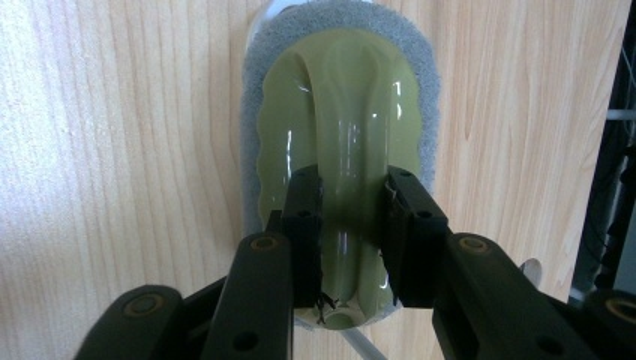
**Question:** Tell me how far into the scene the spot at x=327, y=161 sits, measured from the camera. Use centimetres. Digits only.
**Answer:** 9.5

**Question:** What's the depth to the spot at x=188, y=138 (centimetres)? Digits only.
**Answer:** 15.0

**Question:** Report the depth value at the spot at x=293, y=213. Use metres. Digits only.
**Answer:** 0.077

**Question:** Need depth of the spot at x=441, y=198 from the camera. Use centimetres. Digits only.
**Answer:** 23.3

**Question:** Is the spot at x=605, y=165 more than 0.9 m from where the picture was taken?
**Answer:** yes

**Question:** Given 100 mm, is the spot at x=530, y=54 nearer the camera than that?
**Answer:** no

